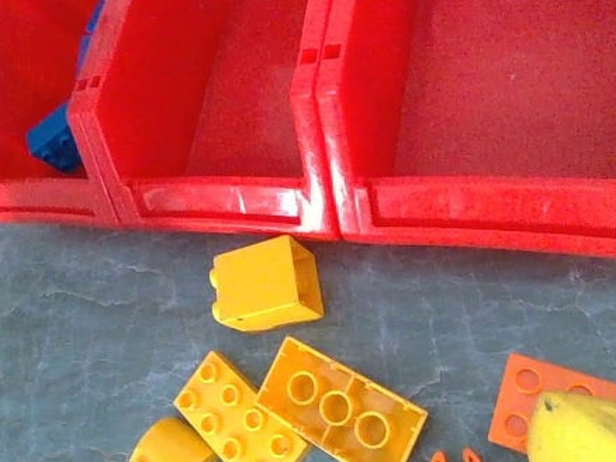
Prompt: Where in the image can you see any containers?
Response: (x=218, y=203)

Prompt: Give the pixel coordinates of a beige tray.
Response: This photo doesn't show any beige tray.

Prompt: Point to a yellow block, then give the depth in mm.
Response: (x=266, y=282), 239 millimeters

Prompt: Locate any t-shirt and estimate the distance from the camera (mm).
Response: I can't see the t-shirt here.

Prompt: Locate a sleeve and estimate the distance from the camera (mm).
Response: This photo doesn't show any sleeve.

